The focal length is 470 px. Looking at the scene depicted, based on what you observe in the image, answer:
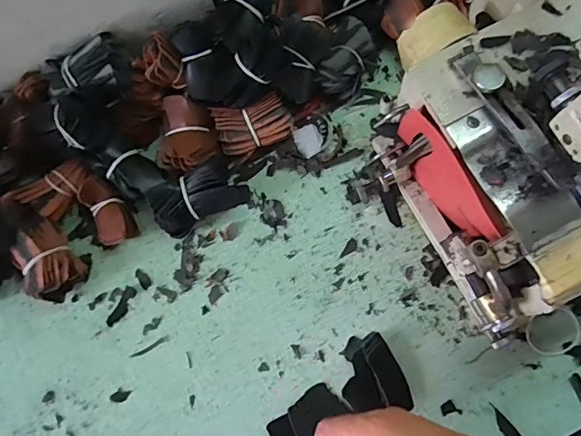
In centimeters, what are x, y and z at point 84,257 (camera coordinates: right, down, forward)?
(-21.5, 4.1, 51.1)

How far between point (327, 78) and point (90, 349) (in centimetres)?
36.6

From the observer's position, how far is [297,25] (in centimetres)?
46.9

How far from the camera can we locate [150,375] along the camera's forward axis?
47.8 centimetres

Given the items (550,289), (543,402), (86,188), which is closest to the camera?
(550,289)

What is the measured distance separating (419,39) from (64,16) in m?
0.357

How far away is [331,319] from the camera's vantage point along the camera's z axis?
0.472 meters

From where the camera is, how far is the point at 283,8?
516 mm

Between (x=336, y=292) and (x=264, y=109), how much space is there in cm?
20.3

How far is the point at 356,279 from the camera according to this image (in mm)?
479

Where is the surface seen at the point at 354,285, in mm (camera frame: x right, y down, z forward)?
(67, 69, 478)

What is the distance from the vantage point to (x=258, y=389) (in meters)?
0.462

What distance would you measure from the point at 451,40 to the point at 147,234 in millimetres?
357

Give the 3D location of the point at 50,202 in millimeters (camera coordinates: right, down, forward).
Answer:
(-243, -17, 497)

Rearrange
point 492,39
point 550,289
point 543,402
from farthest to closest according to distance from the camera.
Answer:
point 543,402
point 492,39
point 550,289

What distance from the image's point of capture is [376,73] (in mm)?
531

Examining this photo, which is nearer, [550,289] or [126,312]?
[550,289]

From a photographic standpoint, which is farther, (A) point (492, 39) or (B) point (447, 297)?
(B) point (447, 297)

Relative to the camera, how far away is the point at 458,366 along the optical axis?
0.451m

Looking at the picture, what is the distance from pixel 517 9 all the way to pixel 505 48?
49 millimetres

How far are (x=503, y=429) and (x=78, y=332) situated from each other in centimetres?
42.4

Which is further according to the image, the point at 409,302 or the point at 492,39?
the point at 409,302

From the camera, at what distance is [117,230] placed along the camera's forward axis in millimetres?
487
